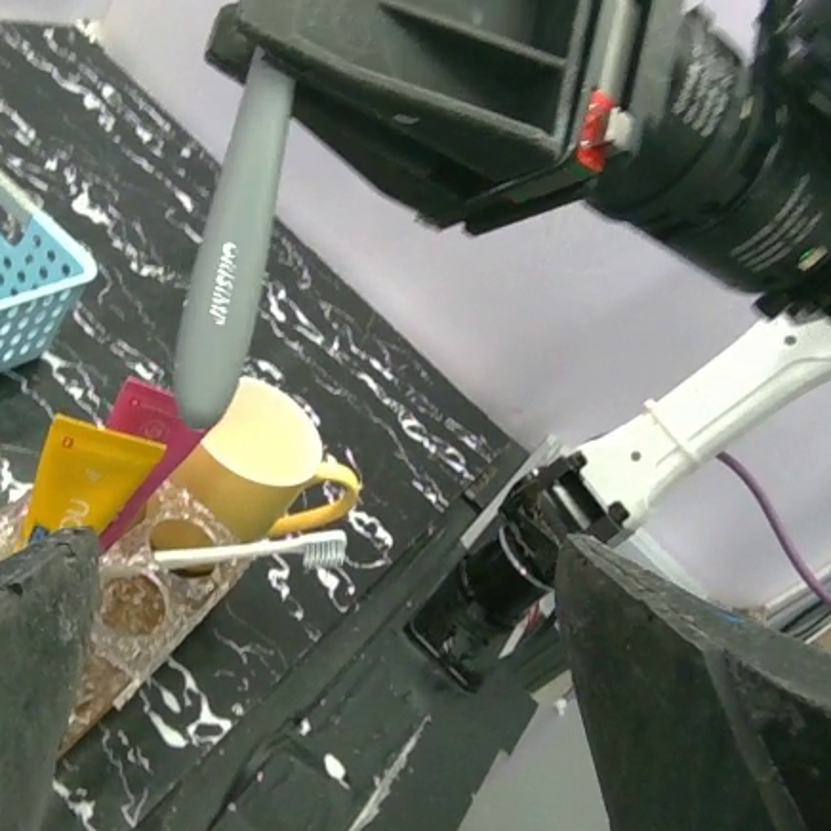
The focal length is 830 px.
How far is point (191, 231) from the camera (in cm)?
80.6
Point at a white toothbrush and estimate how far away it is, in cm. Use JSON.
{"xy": [319, 546], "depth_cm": 39.8}
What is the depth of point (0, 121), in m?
0.757
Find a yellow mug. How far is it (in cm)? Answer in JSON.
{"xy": [258, 464], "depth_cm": 44.1}
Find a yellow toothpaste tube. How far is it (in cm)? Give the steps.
Location: (96, 464)
Edges: (36, 476), (126, 502)
Apparent size = √((126 − 36)² + (502 − 476)²) = 94 px
Physical size ≈ 3.8 cm
Depth = focal length × physical size ÷ apparent size = 830 × 3.8 ÷ 94 = 33.6 cm
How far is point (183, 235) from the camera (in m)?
0.795
